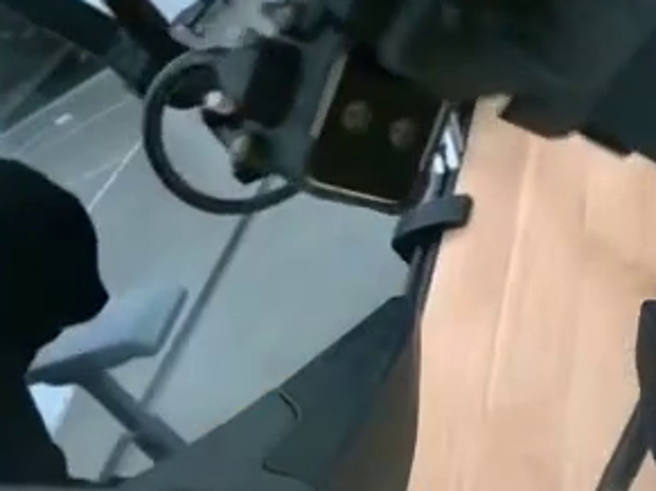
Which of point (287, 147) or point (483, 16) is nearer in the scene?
point (483, 16)

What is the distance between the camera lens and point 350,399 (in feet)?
0.240

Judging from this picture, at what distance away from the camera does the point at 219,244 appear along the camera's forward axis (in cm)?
294.1

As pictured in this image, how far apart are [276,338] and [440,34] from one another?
207.9cm

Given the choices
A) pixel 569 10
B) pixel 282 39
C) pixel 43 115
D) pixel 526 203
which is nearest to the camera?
pixel 569 10

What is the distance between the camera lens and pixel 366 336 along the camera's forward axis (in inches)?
3.55

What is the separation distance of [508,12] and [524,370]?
0.774 ft

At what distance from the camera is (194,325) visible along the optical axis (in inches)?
102.20

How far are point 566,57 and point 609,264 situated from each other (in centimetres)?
23.7

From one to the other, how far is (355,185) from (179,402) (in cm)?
220.2

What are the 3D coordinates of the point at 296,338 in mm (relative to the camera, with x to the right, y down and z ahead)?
(-79, 267, 2125)

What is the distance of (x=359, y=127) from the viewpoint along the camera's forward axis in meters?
0.193

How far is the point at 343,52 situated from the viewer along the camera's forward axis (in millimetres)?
183

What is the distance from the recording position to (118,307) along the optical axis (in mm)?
855

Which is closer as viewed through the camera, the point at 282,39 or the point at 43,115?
the point at 282,39

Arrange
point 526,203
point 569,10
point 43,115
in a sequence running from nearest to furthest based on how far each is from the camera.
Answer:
point 569,10 < point 526,203 < point 43,115

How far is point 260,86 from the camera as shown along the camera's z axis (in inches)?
7.52

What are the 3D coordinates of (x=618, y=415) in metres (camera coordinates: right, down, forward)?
(0.125, 0.074, 0.295)

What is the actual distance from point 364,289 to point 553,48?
193.8 centimetres

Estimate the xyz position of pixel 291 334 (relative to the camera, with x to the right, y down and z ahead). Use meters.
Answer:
(-0.093, 0.258, 2.162)

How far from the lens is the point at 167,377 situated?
2454mm

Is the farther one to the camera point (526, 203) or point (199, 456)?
point (526, 203)

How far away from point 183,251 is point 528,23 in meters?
3.024
